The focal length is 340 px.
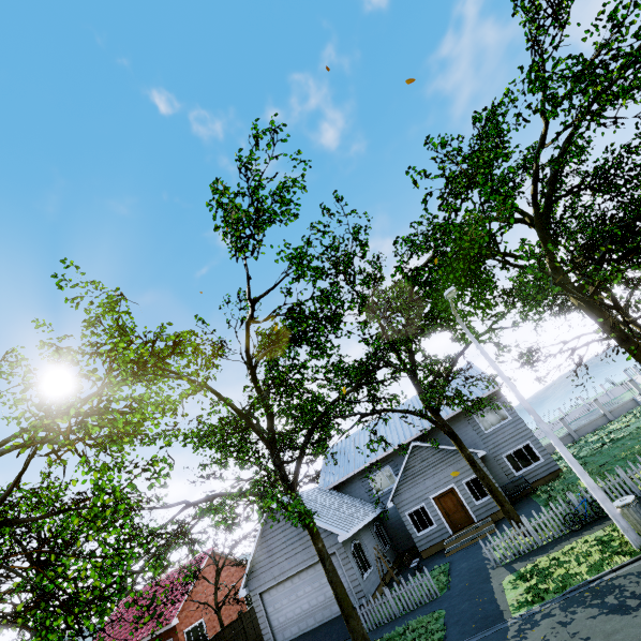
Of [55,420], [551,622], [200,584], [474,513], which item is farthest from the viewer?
[200,584]

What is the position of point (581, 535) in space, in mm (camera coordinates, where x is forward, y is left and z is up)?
(12037, -9282, -7656)

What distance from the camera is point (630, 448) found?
1858 centimetres

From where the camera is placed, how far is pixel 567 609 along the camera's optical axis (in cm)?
869

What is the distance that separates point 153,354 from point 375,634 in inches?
566

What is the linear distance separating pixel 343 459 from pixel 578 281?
2306 centimetres

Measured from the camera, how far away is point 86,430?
7.37 metres

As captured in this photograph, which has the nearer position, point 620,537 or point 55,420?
point 55,420

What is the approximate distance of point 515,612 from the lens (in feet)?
32.5

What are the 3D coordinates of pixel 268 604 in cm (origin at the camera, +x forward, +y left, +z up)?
(1793, 275, -1504)

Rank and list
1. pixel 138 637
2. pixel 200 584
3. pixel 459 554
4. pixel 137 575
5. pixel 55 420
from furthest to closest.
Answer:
pixel 137 575
pixel 200 584
pixel 138 637
pixel 459 554
pixel 55 420

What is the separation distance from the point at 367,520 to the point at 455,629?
34.0 ft

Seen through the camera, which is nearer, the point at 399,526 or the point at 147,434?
the point at 147,434

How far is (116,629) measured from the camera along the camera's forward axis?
26198mm

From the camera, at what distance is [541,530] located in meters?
14.4

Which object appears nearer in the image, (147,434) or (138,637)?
(147,434)

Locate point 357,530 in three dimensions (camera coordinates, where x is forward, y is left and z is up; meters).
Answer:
(18.72, -2.04, -11.58)

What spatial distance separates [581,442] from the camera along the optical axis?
93.0ft

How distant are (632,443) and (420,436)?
1199 cm

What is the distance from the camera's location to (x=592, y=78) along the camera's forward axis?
7.55m

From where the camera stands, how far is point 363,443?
28.5m

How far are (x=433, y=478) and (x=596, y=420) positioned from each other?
20075mm

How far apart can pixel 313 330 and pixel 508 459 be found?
16.7 m
